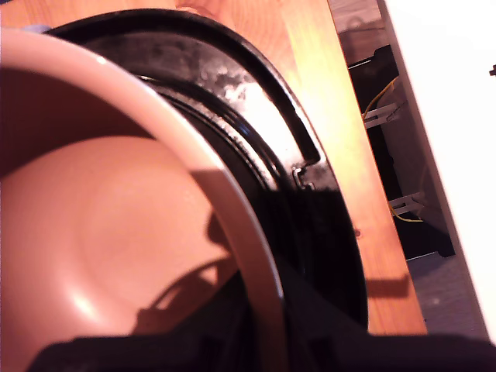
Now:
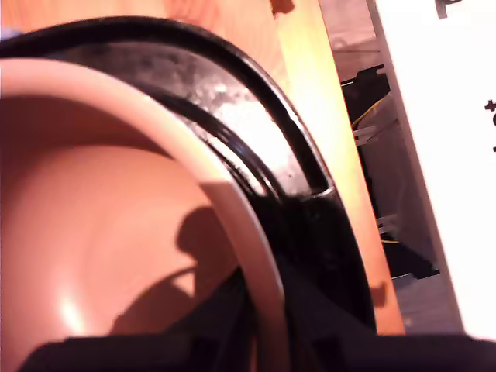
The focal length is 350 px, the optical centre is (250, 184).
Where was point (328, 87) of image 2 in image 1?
[332, 64]
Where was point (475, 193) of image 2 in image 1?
[482, 160]
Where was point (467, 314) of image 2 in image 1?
[477, 278]
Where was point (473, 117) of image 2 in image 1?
[478, 85]
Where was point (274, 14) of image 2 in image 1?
out of view
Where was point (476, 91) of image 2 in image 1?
[480, 59]
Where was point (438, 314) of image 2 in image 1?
[466, 292]
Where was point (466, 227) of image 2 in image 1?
[473, 194]
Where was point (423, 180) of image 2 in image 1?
[429, 150]
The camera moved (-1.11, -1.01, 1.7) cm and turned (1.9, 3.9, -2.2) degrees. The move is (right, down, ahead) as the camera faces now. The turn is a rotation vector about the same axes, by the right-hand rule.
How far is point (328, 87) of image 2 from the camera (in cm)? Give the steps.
In image 1: (332, 64)
Lens distortion: small
Corrected for the turn = (332, 64) rotated by (-1.9, -3.9, 2.2) degrees = (311, 81)
Disparity in x = 311 - 328 = -17 px
Pixels from centre = 311 - 250 = 61 px
Depth = (focal length · move right - pixels from centre · move ahead) / disparity = (350 · (-1.11) - 61 · 1.7) / (-17) = (-388.5 - 103.7) / (-17) = -492.2 / (-17) = 29.0 cm
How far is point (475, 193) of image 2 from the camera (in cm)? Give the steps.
In image 1: (482, 160)
Lens distortion: small
Corrected for the turn = (482, 160) rotated by (-1.9, -3.9, 2.2) degrees = (449, 180)
Disparity in x = 449 - 475 = -26 px
Pixels from centre = 449 - 250 = 199 px
Depth = (focal length · move right - pixels from centre · move ahead) / disparity = (350 · (-1.11) - 199 · 1.7) / (-26) = (-388.5 - 338.3) / (-26) = -726.8 / (-26) = 28.0 cm
